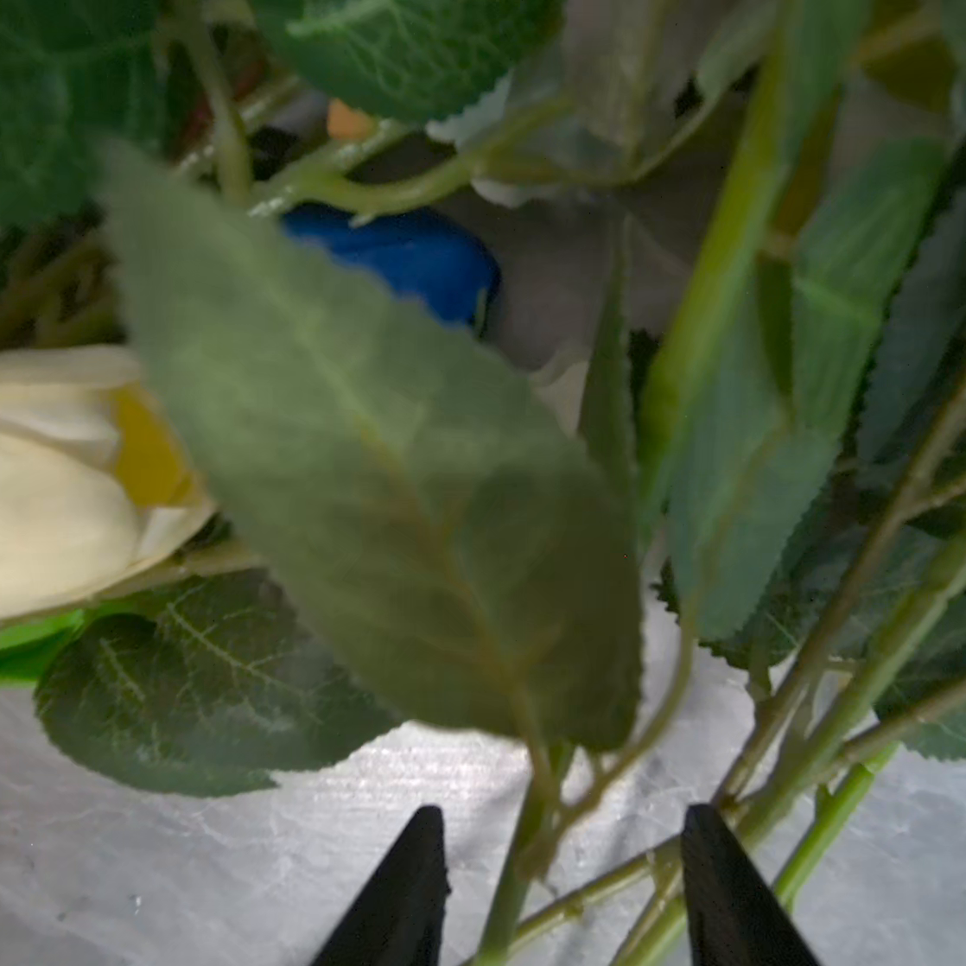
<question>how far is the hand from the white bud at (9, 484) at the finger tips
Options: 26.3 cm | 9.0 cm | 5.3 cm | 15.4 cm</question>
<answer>9.0 cm</answer>
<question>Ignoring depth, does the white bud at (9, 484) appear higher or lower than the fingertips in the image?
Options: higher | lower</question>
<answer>higher</answer>
